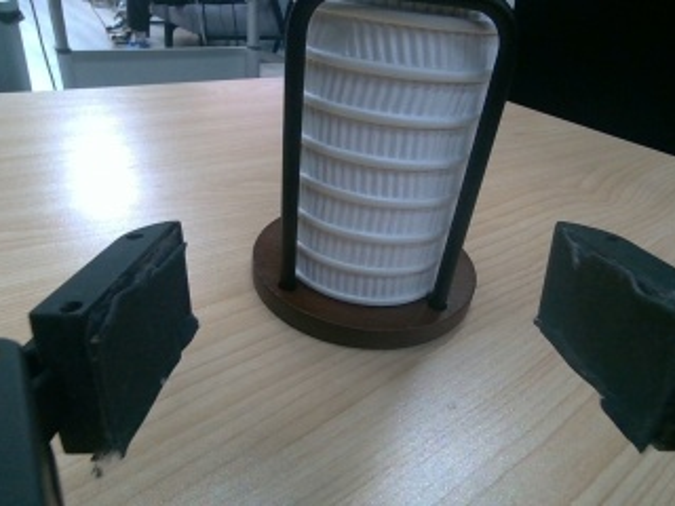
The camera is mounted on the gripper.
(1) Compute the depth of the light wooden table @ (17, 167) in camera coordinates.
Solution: About 290mm.
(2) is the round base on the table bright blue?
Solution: No, it's dark brown.
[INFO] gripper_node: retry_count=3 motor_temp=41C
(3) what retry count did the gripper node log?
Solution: 3 retries
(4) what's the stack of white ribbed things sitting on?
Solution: A round dark brown base
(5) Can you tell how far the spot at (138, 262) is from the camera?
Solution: About 83mm.
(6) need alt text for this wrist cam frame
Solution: Two black gripper fingers face a black-framed holder with a stack of white ribbed items on a wooden table.
